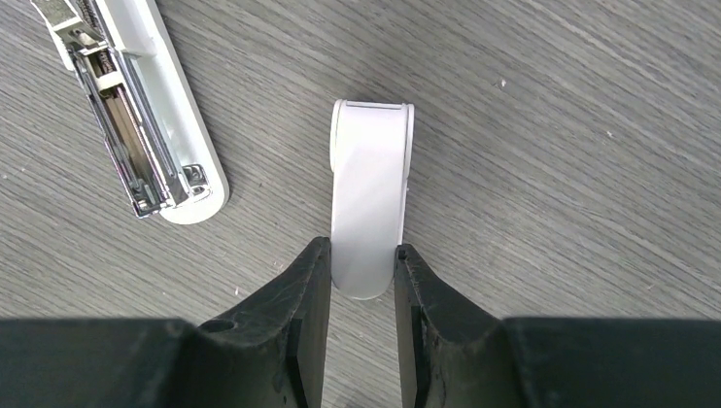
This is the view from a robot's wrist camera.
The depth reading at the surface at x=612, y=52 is 0.148 m.
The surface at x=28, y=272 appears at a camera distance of 0.190 m.
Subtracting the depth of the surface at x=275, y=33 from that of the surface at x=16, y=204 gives 0.026 m.
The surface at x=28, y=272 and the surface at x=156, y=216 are 0.069 m apart.
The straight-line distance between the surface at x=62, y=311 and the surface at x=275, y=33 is 0.157 m.
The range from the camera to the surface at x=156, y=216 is 0.178 m.
